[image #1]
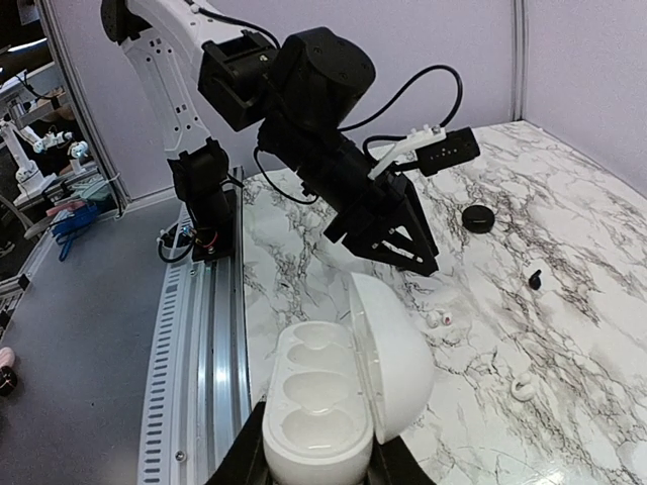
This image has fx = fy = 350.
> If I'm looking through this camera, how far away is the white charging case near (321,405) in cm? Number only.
7.1
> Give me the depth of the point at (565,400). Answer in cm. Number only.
24.4
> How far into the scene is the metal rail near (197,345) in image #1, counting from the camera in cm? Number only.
38.8
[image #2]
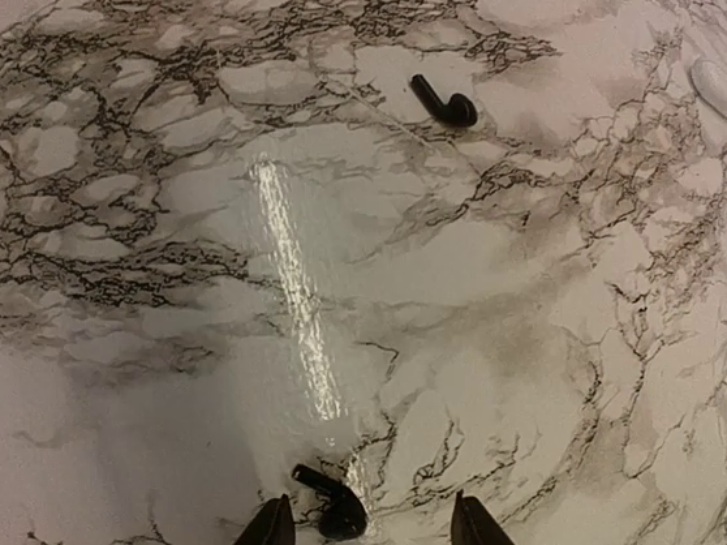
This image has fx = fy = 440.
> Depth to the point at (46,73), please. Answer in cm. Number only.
14.0
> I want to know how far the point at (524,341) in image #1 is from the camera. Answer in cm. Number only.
30.7
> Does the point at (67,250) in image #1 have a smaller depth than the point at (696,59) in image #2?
no
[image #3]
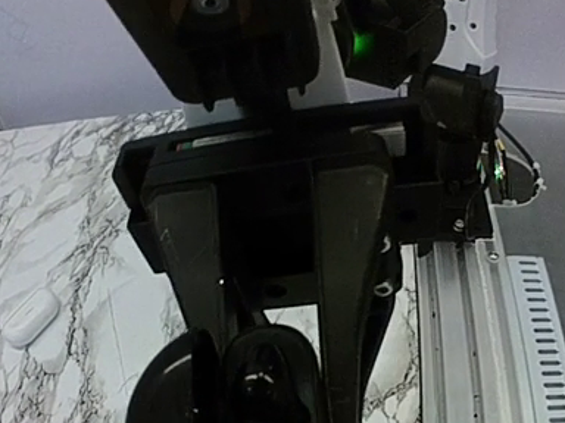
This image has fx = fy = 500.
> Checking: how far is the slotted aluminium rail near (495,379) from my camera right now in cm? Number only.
34.8
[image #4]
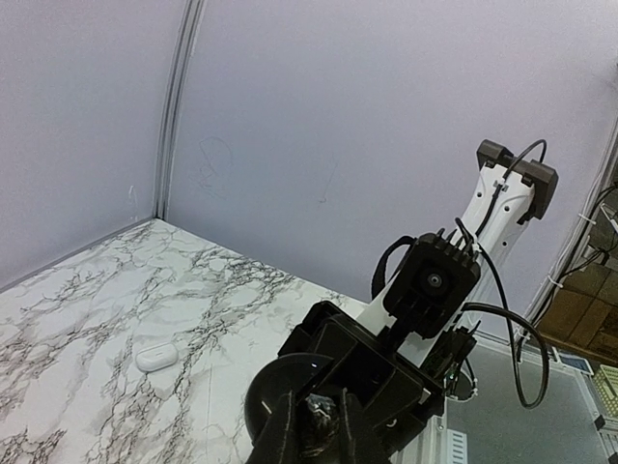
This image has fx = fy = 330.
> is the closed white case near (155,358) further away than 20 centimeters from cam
yes
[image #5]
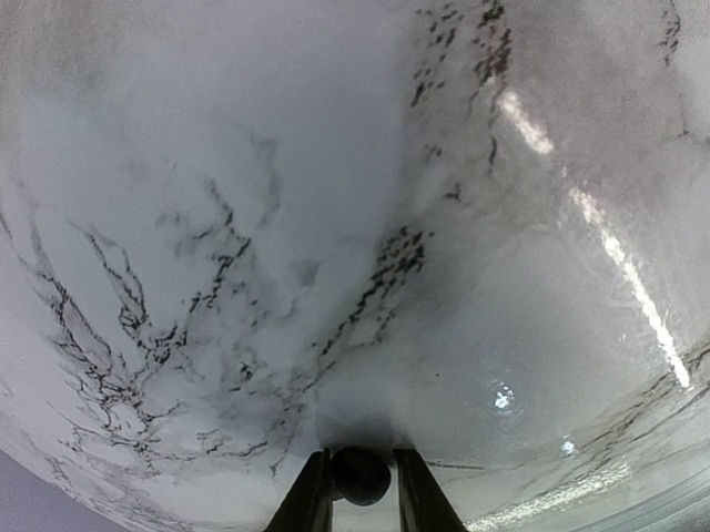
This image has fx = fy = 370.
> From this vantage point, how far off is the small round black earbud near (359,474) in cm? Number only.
8.9
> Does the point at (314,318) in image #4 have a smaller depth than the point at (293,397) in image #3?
no
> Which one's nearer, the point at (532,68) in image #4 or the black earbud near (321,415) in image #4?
black earbud near (321,415) in image #4
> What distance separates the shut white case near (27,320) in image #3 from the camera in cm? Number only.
42.4
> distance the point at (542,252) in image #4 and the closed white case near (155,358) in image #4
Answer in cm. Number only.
78.0
